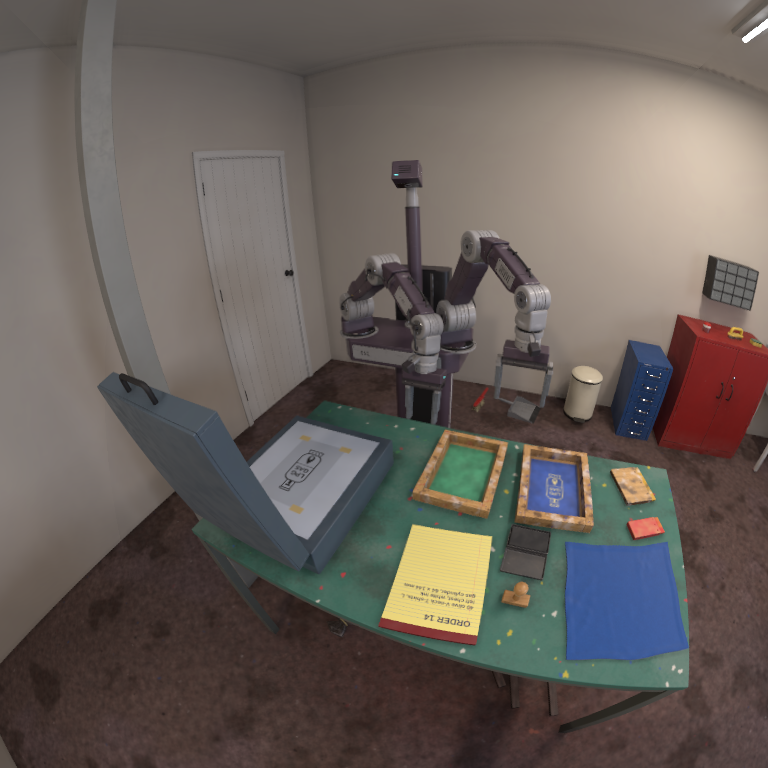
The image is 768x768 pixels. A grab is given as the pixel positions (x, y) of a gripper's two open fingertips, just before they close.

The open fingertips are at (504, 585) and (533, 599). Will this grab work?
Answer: Yes

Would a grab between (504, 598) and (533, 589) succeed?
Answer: Yes

